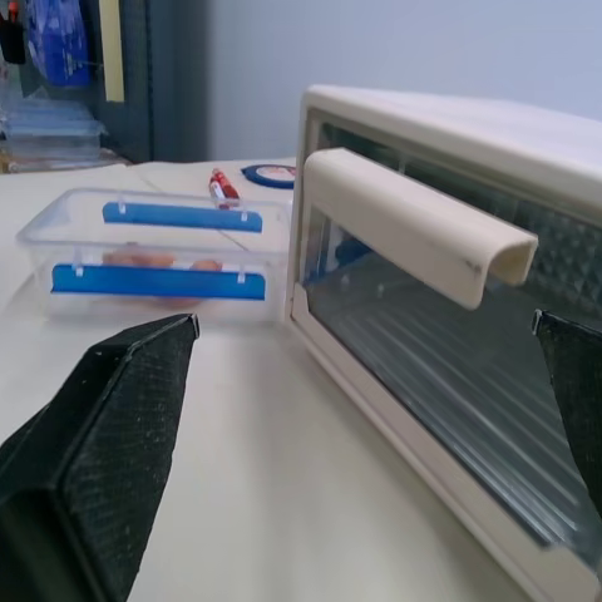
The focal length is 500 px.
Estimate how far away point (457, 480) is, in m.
0.24
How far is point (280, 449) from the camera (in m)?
0.28
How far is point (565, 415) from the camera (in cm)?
9.1
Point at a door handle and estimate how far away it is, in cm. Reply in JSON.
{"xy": [417, 226], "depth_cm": 18.5}
